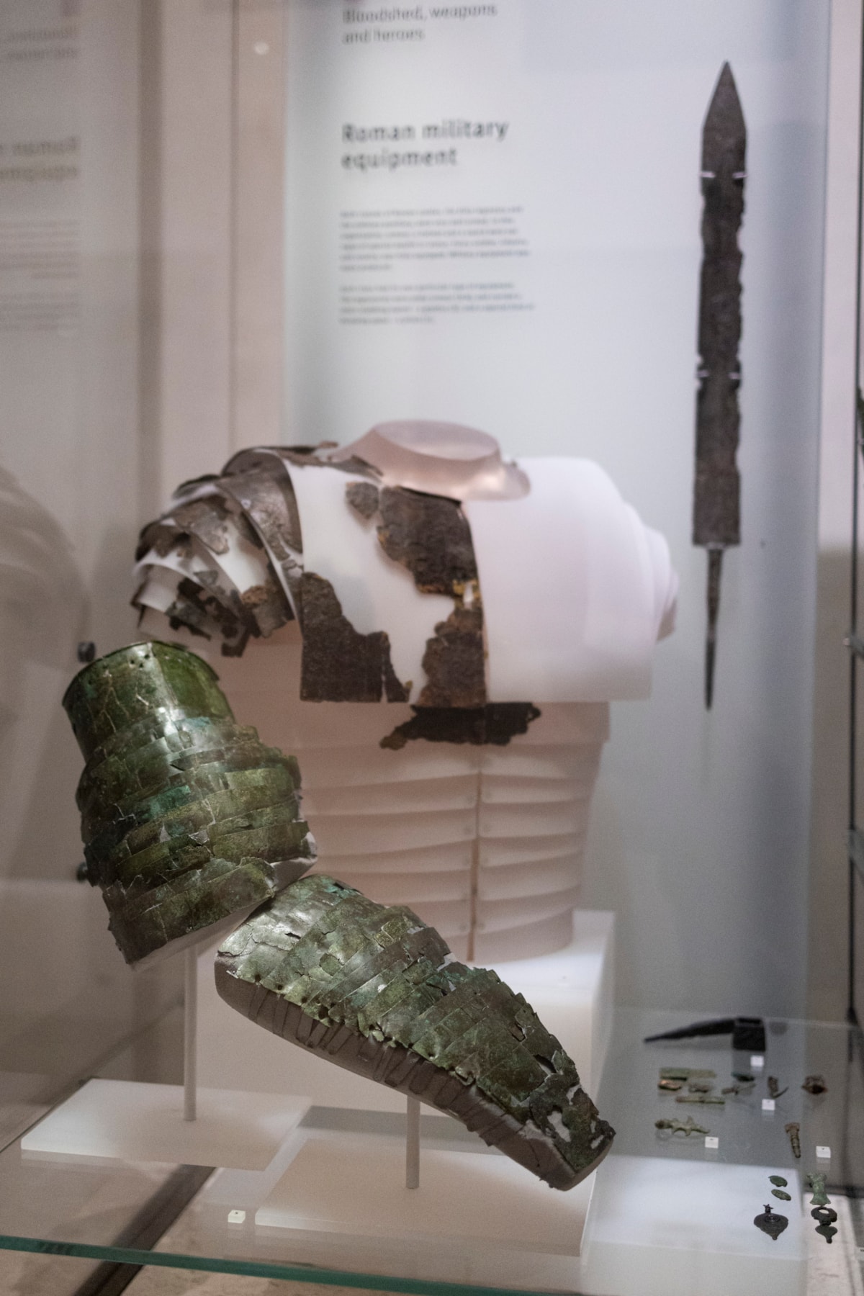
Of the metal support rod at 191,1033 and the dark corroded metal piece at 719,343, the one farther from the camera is the dark corroded metal piece.
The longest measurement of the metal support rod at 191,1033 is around 0.14 meters.
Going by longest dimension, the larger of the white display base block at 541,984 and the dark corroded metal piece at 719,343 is the dark corroded metal piece.
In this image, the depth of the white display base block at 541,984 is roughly 1.68 meters.
